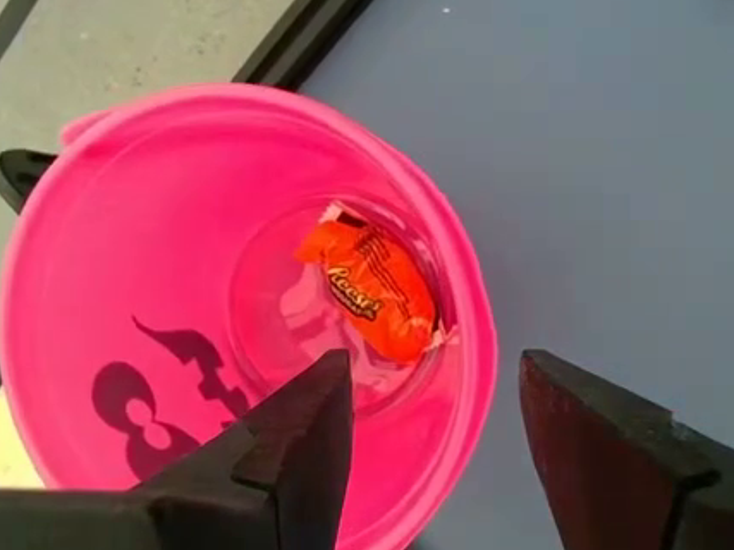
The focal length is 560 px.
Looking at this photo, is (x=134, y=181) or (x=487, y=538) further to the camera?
(x=487, y=538)

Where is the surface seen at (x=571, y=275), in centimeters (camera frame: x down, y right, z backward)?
(0.0, 8.8, -23.7)

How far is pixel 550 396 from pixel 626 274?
164 millimetres

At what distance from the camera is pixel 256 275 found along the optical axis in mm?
263

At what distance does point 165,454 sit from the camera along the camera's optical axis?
8.18 inches

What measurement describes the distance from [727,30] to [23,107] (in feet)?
5.111

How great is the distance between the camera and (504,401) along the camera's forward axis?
0.248m

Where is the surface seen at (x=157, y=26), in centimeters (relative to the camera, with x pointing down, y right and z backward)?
(-54.9, -46.3, -125.4)

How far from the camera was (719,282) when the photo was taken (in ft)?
0.718

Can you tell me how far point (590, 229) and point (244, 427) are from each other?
0.652 feet

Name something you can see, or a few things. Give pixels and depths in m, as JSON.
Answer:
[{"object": "pink basket", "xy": [159, 282], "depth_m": 0.225}]

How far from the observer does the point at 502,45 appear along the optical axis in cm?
24.1

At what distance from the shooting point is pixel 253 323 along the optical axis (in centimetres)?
26.8

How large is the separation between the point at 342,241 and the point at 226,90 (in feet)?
0.314

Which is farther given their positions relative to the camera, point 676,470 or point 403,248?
point 403,248

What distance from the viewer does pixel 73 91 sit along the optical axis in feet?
4.381

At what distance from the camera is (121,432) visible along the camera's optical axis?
0.199m

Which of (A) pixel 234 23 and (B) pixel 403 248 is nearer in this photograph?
(B) pixel 403 248
